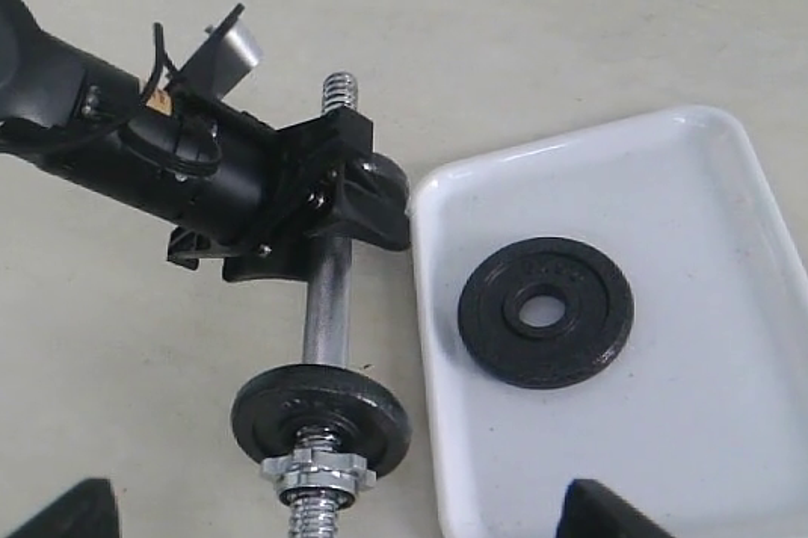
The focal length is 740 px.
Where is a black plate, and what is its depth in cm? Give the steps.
Location: (544, 315)
Opposite edges: (459, 312), (633, 312)
Size in the image = 633 - 459 = 174 px
Physical size ≈ 9.1 cm
Distance = focal length · physical size / size in the image = 740 · 9.1 / 174 = 38.7 cm
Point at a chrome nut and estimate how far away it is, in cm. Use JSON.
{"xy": [316, 472], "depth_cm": 28.5}
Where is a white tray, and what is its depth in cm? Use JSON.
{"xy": [752, 499], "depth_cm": 34.4}
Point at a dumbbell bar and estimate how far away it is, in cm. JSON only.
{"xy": [328, 312], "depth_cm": 34.0}
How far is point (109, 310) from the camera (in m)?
0.53
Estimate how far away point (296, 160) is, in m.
0.34
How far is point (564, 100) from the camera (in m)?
0.49
